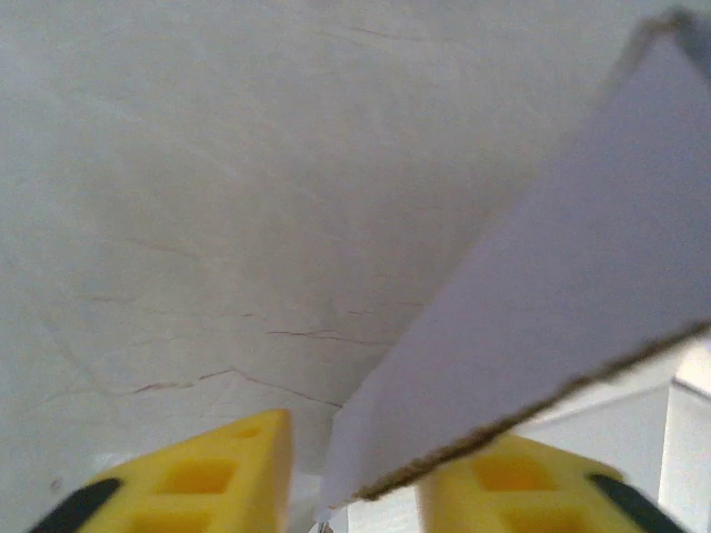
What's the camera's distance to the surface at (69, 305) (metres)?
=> 0.114 m
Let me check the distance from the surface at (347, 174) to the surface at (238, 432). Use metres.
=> 0.088 m
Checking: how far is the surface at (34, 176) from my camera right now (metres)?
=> 0.107 m
